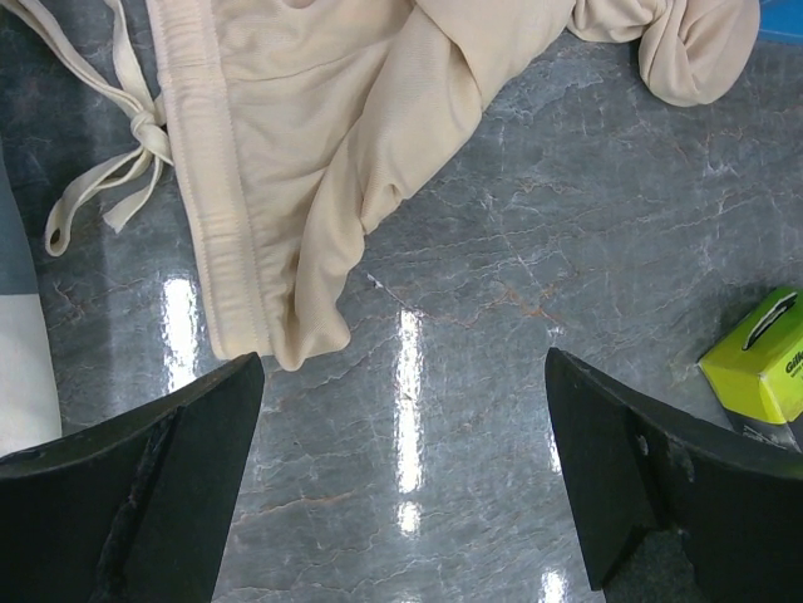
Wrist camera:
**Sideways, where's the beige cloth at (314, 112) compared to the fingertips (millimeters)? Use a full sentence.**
The lateral move that lines the hand up with the beige cloth at (314, 112) is 48 mm left.

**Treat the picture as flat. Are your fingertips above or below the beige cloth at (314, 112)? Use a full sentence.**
In the picture, the fingertips are below the beige cloth at (314, 112).

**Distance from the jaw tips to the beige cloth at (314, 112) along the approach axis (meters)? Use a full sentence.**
Looking down the gripper's axis, the fingertips are behind the beige cloth at (314, 112) by 0.163 m.

